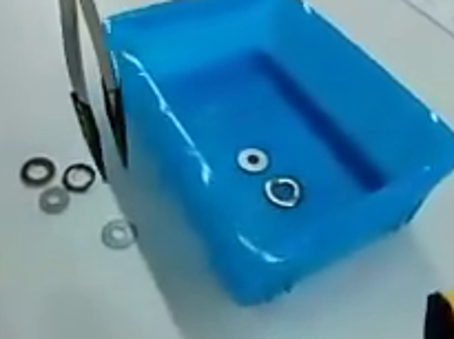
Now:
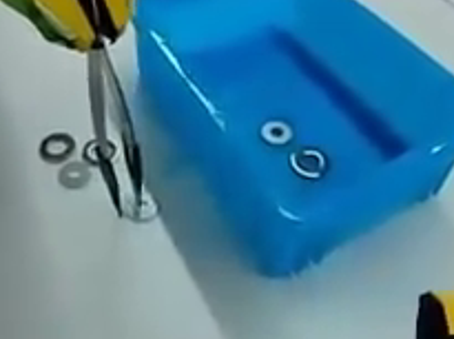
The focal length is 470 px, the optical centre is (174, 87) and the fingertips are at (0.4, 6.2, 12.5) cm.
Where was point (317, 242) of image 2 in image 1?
[288, 272]
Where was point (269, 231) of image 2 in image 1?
[239, 261]
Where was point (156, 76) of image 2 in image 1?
[134, 100]
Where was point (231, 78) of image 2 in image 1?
[209, 103]
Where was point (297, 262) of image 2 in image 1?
[268, 291]
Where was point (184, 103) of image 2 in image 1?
[161, 128]
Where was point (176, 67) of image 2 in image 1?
[153, 90]
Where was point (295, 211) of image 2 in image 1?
[263, 250]
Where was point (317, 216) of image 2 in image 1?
[289, 247]
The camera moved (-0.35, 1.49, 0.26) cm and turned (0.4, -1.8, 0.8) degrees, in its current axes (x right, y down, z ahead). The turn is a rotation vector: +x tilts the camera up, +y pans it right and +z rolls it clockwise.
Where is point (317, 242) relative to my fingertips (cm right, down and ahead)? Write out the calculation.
Match in image 1: (288, 272)
Lens distortion: too large to triangulate
Estimated depth ≈ 16.3 cm
Right of the camera ≈ 5.4 cm
Down from the camera ≈ 5.8 cm
Offset = (right, down, depth) − fingertips = (5.4, 5.8, 16.3) − (0.4, 6.2, 12.5) = (5.0, -0.4, 3.8) cm
Would the fingertips close on that exact spot? no
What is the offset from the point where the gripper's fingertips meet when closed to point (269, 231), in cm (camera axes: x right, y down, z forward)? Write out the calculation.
Match in image 1: (239, 261)
Lens distortion: too large to triangulate
Estimated depth ≈ 16.4 cm
Right of the camera ≈ 3.5 cm
Down from the camera ≈ 5.3 cm
Offset = (right, down, depth) − fingertips = (3.5, 5.3, 16.4) − (0.4, 6.2, 12.5) = (3.1, -0.9, 3.9) cm
Would the fingertips close on that exact spot? no
